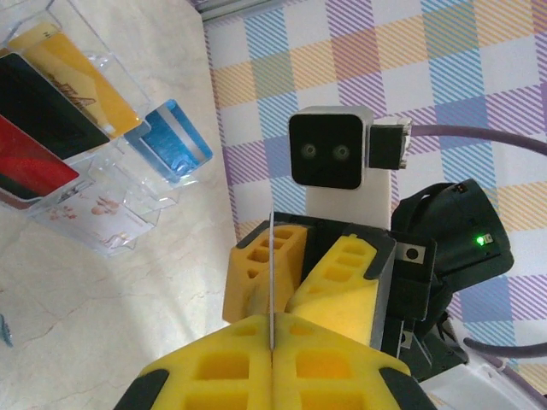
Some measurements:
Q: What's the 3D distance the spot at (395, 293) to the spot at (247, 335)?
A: 4.9 inches.
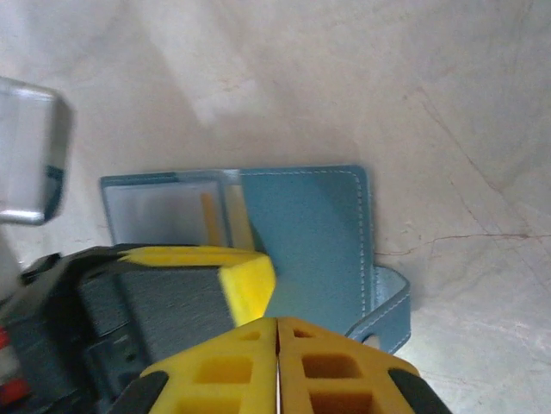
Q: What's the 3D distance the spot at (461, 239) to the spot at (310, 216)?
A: 2.3 inches.
